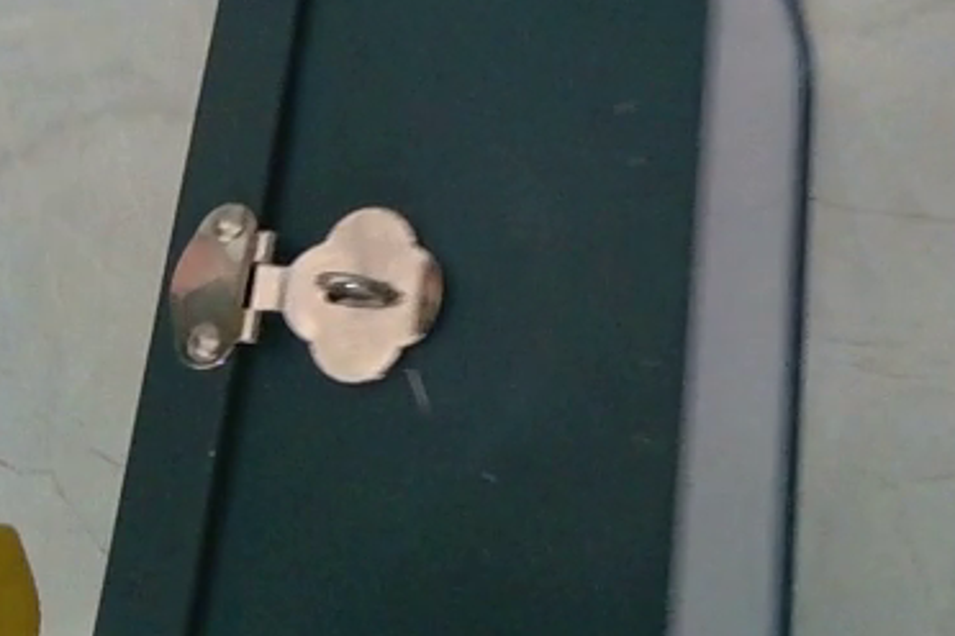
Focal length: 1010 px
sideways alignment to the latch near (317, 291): left: 0.03 m
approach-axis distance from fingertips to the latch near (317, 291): 0.05 m
